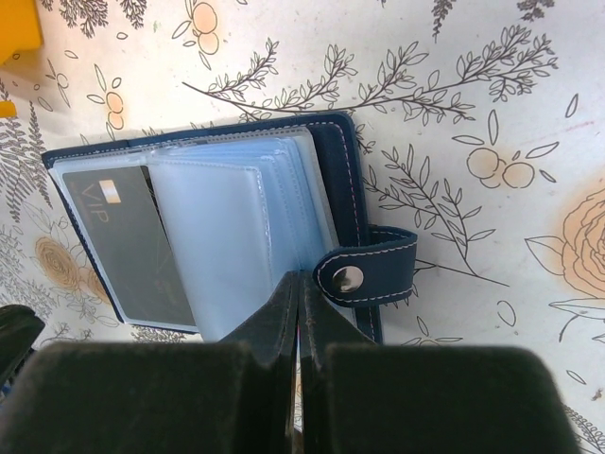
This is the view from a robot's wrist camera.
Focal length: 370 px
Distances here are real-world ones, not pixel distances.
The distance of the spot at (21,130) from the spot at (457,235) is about twenty-two centimetres.
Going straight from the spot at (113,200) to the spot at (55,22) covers eight centimetres.
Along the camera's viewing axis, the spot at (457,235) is twelve centimetres out.
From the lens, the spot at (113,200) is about seventeen centimetres away.
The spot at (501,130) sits eleven centimetres from the camera.
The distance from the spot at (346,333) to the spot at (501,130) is seven centimetres.
